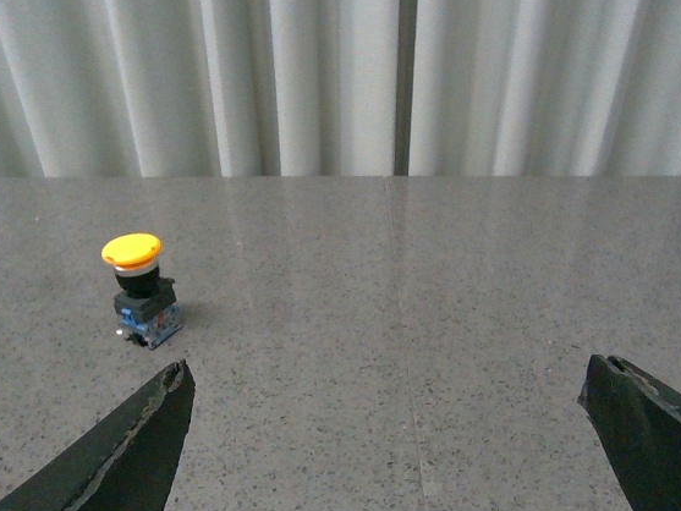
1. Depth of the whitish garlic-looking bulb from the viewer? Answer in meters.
I'd need a view that shows the whitish garlic-looking bulb, and this one doesn't.
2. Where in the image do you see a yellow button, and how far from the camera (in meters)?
(141, 289), 0.328 m
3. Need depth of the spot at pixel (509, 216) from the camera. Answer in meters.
I'd say 0.551 m.
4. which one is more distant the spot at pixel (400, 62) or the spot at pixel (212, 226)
The more distant is the spot at pixel (400, 62).
